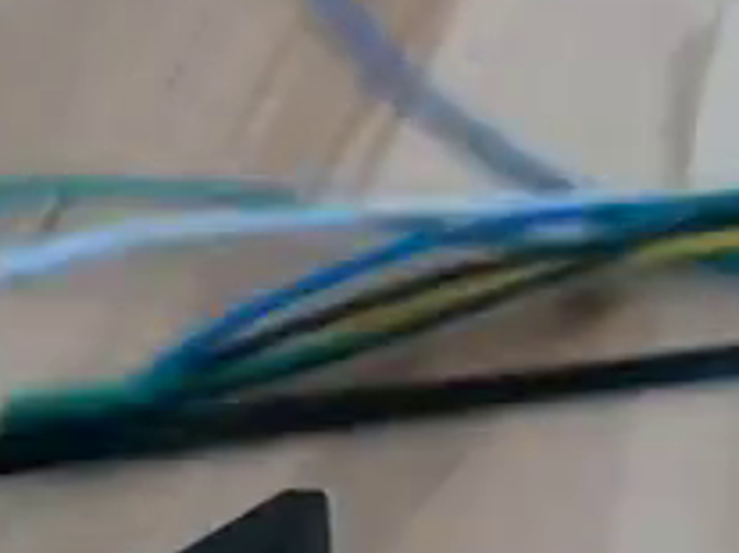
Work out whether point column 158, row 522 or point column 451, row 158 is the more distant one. point column 451, row 158
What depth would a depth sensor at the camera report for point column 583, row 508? about 14.3 centimeters
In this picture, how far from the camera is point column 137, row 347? about 15.5 centimeters
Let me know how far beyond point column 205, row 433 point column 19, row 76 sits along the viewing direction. about 3.9 centimeters
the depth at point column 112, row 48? about 19.1 centimeters
